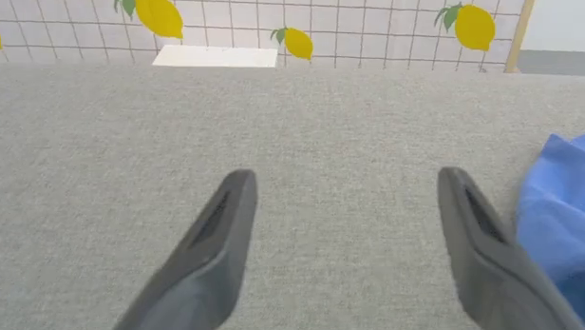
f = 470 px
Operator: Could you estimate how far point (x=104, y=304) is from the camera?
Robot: Approx. 19.8 centimeters.
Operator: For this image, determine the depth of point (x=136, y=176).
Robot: Approx. 26.0 centimeters.
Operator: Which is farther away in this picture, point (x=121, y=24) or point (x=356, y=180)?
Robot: Point (x=121, y=24).
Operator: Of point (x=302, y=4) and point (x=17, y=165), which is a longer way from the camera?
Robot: Point (x=302, y=4).
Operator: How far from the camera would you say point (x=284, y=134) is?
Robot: Approx. 29.2 centimeters.
